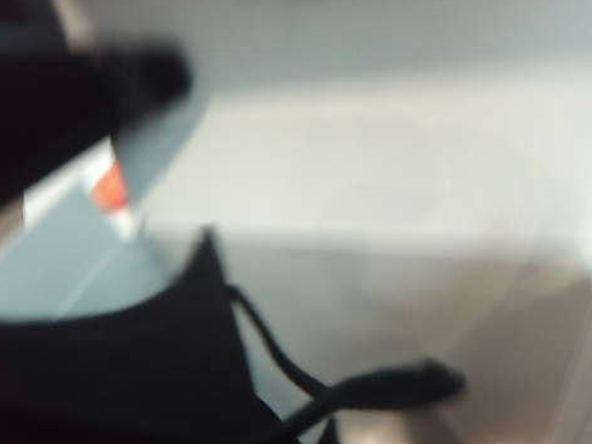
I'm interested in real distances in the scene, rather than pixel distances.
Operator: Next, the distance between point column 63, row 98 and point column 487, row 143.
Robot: The distance is about 9.7 centimetres.
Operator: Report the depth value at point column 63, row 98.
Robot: Looks like 12.9 centimetres.
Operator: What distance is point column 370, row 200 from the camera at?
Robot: 15.2 centimetres or so.
